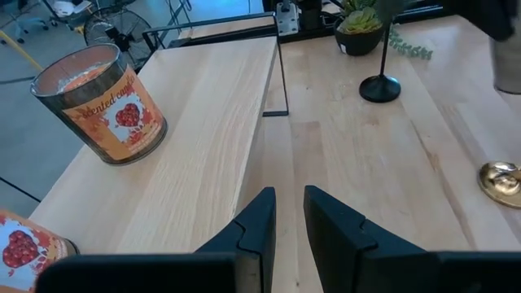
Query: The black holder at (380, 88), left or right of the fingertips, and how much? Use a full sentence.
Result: To line the gripper up with the black holder at (380, 88), it needs to move 194 mm right.
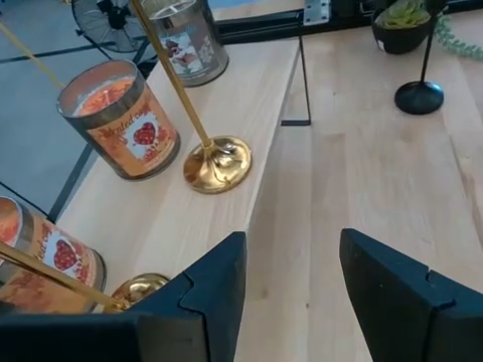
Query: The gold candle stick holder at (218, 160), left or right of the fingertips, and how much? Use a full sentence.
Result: To line the gripper up with the gold candle stick holder at (218, 160), it needs to move 48 mm left.
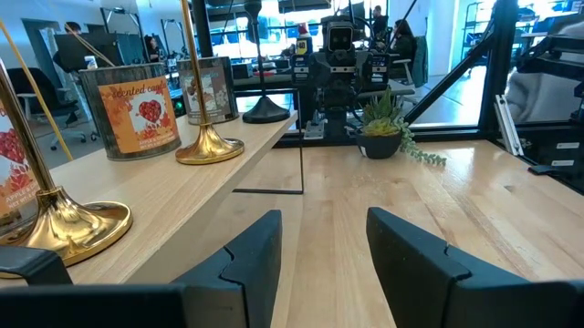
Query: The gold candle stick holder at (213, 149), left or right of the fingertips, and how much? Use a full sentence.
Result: To line the gripper up with the gold candle stick holder at (213, 149), it needs to move 85 mm left.
